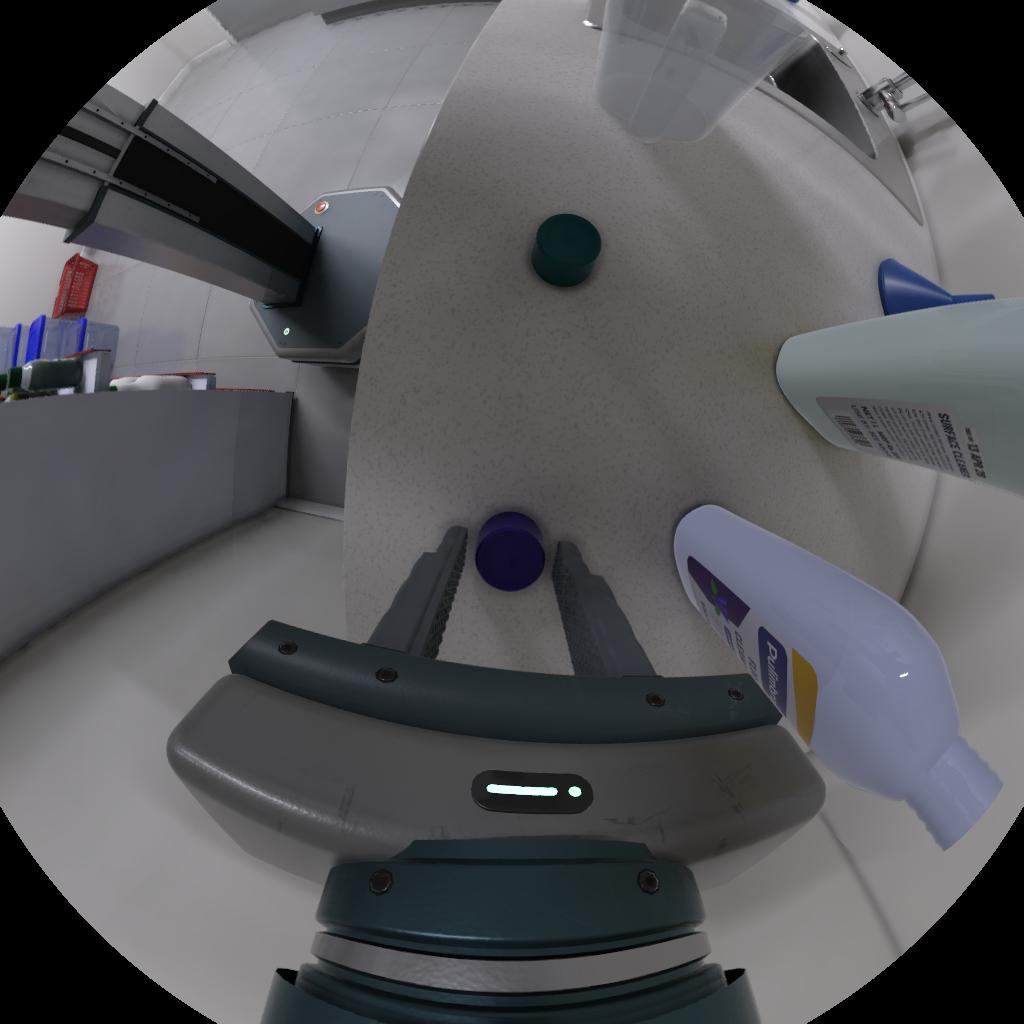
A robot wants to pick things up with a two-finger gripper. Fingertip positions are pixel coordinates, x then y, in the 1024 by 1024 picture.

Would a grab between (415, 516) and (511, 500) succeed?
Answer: No

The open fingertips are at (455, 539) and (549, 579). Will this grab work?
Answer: Yes

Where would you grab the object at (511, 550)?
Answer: [[461, 543], [557, 544]]

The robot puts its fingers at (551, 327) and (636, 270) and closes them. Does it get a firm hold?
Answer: No

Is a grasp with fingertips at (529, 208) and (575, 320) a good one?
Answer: Yes

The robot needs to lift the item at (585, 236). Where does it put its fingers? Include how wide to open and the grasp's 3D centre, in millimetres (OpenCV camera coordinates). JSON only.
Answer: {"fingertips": [[515, 244], [609, 273]], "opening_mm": 57, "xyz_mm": [30, -149, 170]}

